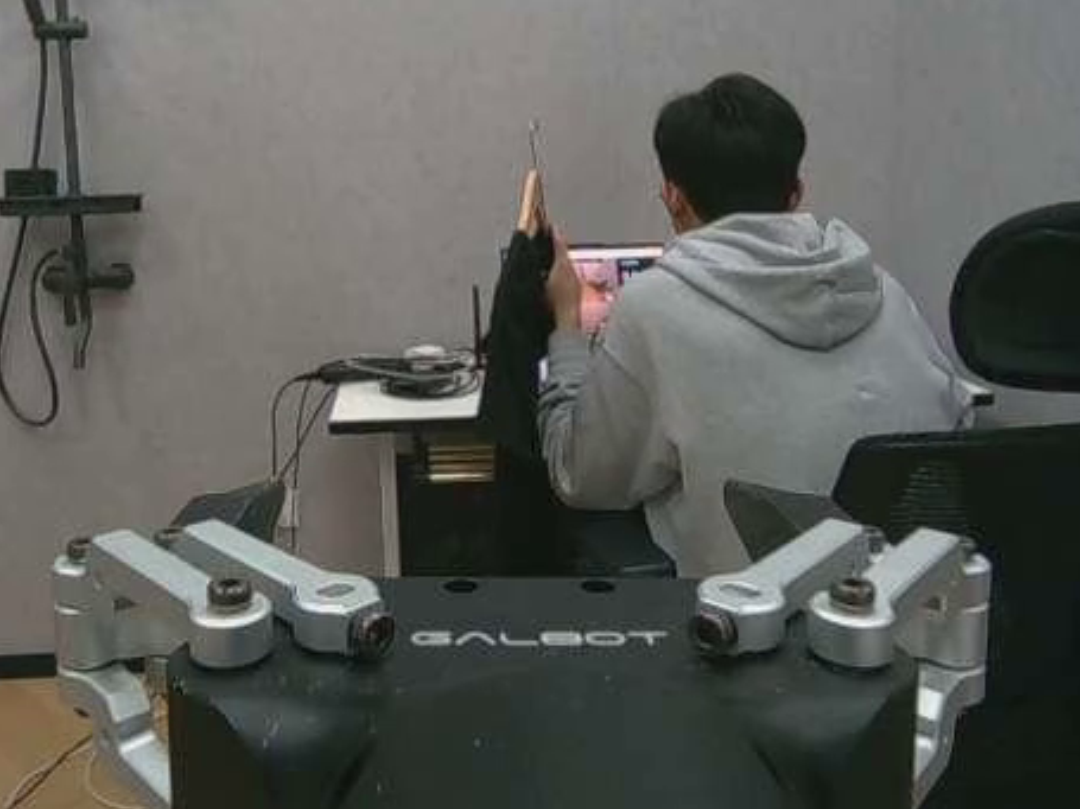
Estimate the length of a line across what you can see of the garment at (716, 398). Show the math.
Actual size ≈ 49.8 cm
Endpoints: (563, 497), (896, 282)
Size in the image = √((896 - 563)² + (497 - 282)²) = 396 px
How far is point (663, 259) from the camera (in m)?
1.13
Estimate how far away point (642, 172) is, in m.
2.10
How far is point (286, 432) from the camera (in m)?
2.13
